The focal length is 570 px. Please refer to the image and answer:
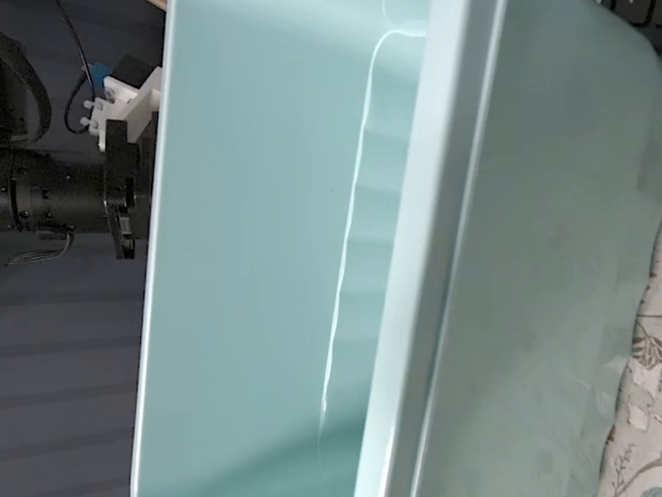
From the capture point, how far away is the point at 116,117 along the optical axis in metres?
0.458

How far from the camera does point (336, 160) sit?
0.332 metres

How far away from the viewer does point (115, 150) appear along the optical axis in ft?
1.424

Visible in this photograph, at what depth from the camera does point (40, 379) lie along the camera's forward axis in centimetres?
78.6

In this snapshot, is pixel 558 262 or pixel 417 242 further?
pixel 558 262

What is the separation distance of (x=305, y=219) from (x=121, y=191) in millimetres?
160

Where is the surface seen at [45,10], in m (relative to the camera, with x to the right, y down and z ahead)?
(-0.335, -0.273, 0.813)

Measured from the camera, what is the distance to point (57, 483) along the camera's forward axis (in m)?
0.788

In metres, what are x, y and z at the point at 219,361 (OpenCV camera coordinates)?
(-0.056, 0.058, 0.332)

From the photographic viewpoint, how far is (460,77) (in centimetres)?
11.3

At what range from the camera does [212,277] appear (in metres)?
0.320

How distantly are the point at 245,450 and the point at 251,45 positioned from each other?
0.687 ft

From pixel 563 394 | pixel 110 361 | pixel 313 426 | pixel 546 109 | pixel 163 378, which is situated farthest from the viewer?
pixel 110 361

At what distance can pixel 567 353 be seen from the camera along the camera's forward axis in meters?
0.181

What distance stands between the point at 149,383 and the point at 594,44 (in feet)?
0.861

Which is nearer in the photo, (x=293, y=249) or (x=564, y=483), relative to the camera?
(x=564, y=483)

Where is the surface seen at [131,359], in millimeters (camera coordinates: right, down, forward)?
(-249, 137, 829)

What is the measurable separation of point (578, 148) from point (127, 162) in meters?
0.346

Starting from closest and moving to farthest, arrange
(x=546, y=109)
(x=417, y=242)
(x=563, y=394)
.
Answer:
(x=417, y=242) < (x=546, y=109) < (x=563, y=394)

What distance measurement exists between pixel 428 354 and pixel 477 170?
0.131 feet

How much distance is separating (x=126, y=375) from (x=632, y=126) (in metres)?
0.769

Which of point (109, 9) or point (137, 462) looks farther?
point (109, 9)

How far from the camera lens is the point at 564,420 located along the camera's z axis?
0.191m
